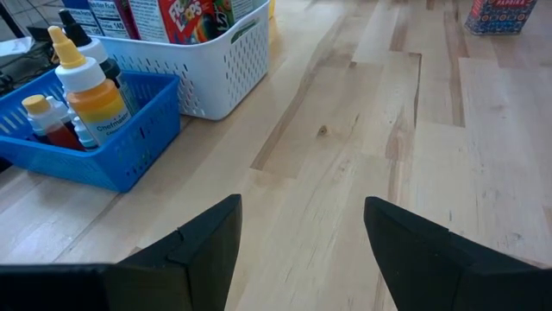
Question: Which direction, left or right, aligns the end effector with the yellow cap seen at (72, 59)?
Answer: The answer is left.

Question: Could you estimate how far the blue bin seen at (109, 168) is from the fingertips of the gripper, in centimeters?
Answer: Approximately 16.7 centimeters.

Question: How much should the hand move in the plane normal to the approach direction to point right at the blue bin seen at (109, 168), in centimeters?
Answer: Shift 13.6 centimeters to the left and 2.2 centimeters down.

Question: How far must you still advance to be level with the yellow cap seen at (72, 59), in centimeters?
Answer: Roughly 10.5 centimeters ahead of the tips.

